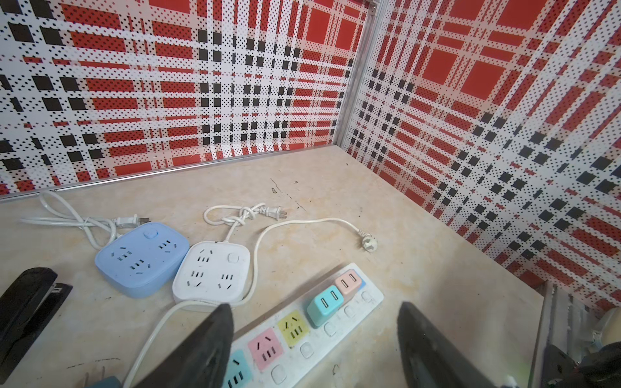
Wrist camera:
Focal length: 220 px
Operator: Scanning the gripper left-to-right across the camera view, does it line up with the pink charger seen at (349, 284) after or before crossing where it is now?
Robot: after
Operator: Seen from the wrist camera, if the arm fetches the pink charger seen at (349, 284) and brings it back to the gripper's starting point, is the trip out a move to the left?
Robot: no
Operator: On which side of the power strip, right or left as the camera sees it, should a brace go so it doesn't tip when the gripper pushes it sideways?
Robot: right
